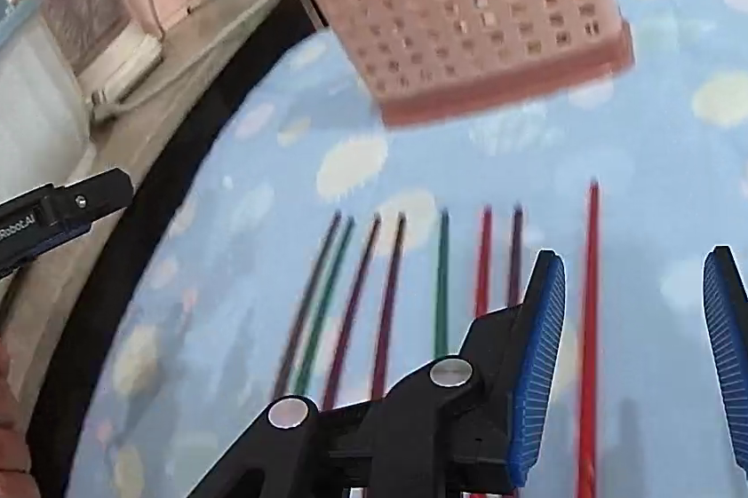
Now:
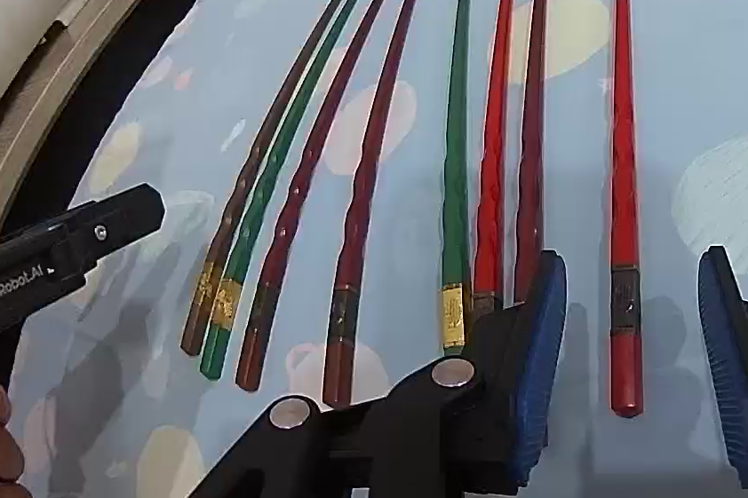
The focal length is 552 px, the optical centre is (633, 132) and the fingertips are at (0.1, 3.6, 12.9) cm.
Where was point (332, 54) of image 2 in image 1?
[326, 324]
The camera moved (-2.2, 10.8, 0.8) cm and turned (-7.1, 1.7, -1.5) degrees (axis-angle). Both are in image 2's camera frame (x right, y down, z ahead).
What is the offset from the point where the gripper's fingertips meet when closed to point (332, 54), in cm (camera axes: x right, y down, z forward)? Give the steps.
In image 1: (326, 324)
Lens distortion: too large to triangulate
Estimated depth ≈ 24.8 cm
Right of the camera ≈ -15.3 cm
Down from the camera ≈ -3.9 cm
From the fingertips = (right, down, depth) - fingertips = (-15.3, -3.9, 24.8) - (0.1, 3.6, 12.9) = (-15.4, -7.5, 11.9) cm
Between the fingers? no
